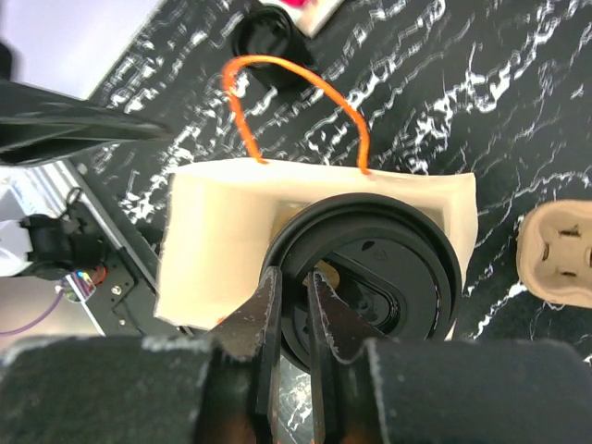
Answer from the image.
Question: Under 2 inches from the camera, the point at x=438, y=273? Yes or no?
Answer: no

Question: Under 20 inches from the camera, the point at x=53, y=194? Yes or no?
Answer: no

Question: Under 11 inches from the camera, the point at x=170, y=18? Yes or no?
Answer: no

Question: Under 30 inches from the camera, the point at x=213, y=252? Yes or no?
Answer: yes

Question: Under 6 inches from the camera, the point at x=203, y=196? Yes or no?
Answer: no

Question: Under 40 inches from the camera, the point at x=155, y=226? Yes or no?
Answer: yes

